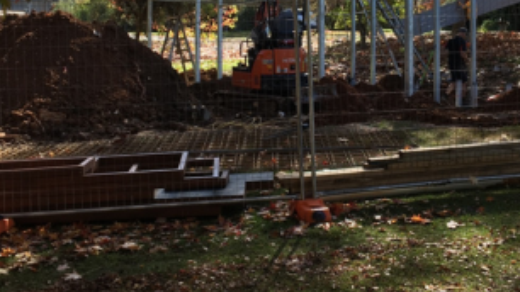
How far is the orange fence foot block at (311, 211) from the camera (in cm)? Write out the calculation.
Edges: (291, 211), (330, 211)
True span ~ 36.0 cm
Span in the image = 330 - 291 = 39 px
Focal length ~ 740 px
Distance from the camera = focal length * true span / span in the image = 740 * 36.0 / 39 = 683.1 cm
